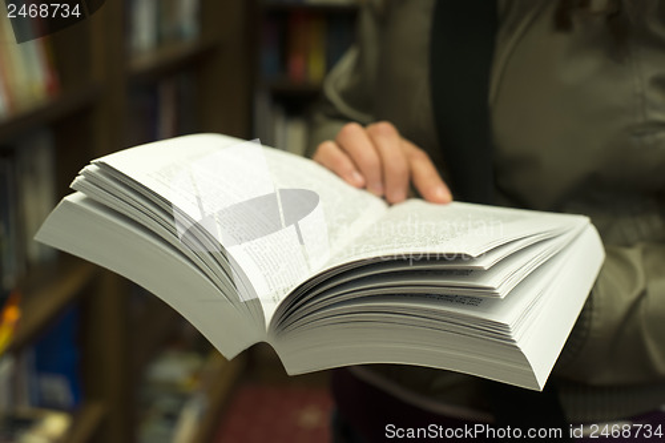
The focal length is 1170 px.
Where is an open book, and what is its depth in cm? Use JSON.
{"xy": [331, 262], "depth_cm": 57.7}
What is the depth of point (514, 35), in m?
0.69
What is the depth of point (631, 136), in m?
0.66
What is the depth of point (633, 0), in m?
0.64
